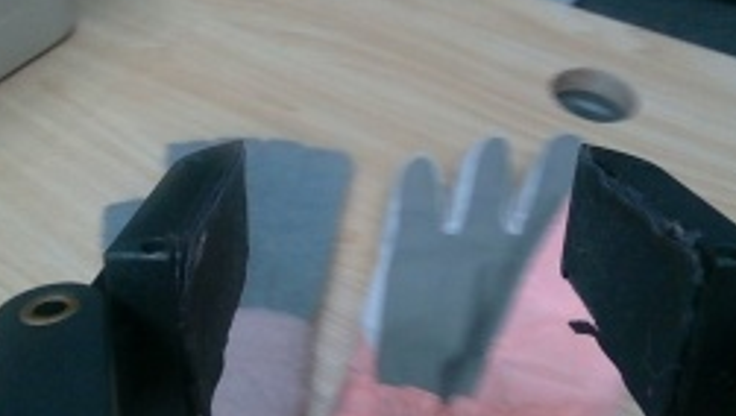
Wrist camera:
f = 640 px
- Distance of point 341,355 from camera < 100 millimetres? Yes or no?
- no
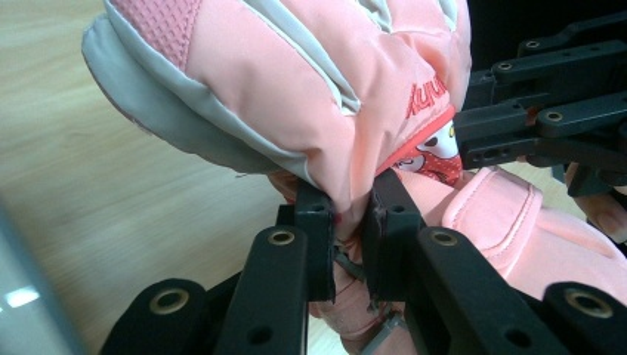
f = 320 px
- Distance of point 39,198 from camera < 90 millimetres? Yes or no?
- no
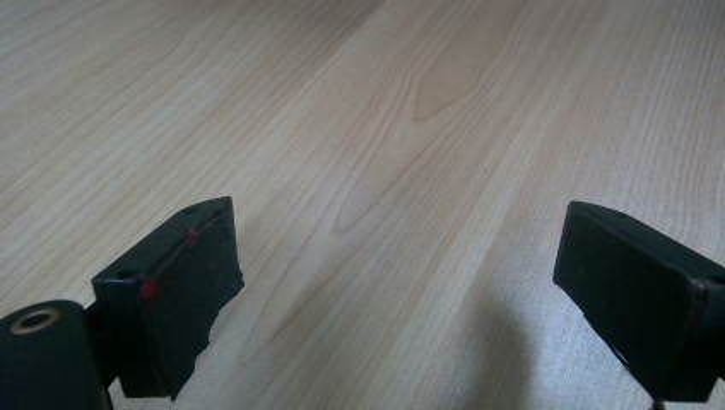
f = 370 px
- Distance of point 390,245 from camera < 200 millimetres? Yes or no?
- yes
